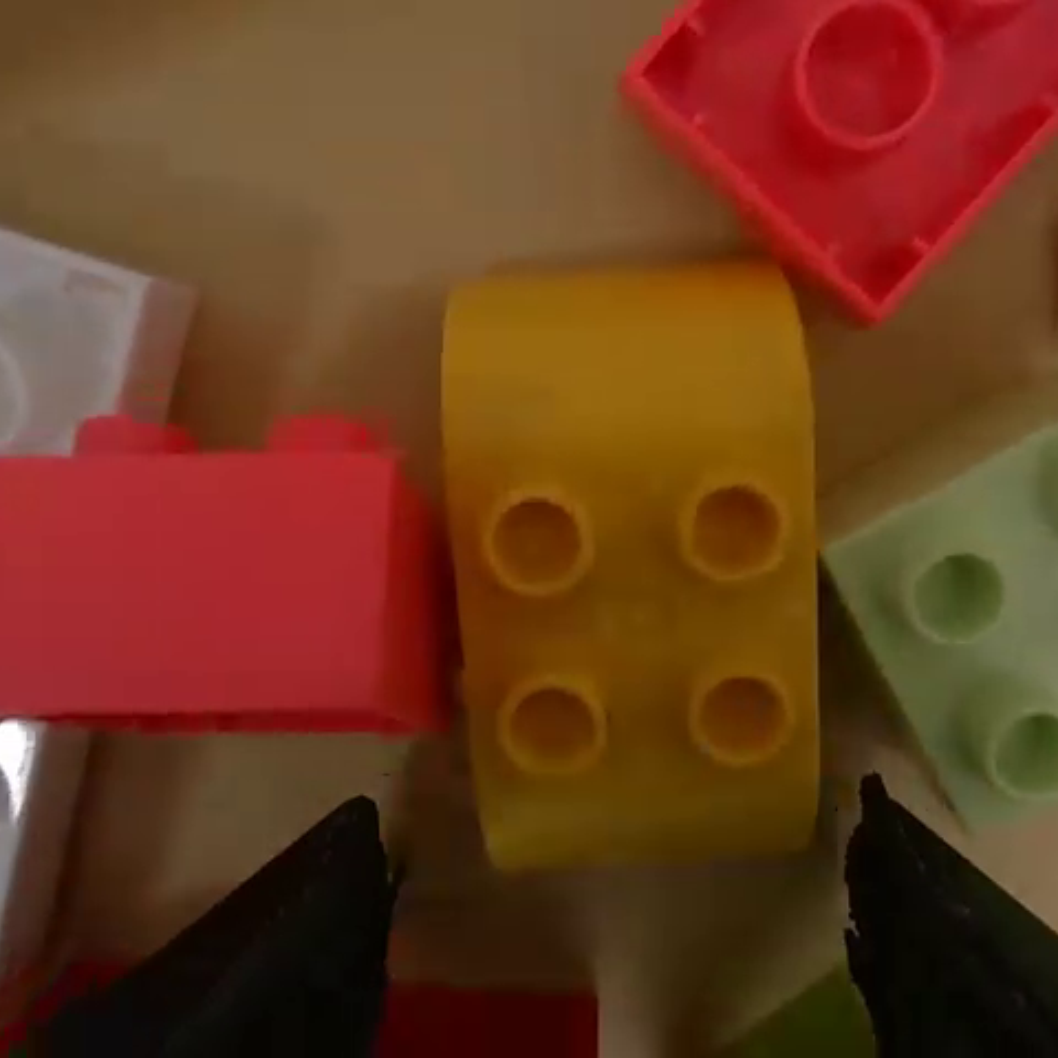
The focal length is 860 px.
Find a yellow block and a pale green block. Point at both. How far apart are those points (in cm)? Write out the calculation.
Yellow block: pixel (644, 574), depth ~ 7.4 cm
Pale green block: pixel (1054, 596), depth ~ 7.6 cm
Gap in the image plane ~ 3.7 cm
Depth gap = 7.6 - 7.4 = 0.2 cm
Distance = sqrt(gap in the image plane**2 + depth gap**2) = sqrt(3.7**2 + 0.2**2) = 3.7 cm
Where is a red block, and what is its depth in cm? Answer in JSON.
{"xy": [195, 591], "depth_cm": 6.6}
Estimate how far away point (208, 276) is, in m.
0.091
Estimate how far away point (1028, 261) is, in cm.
9.2
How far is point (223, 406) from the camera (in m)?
0.094
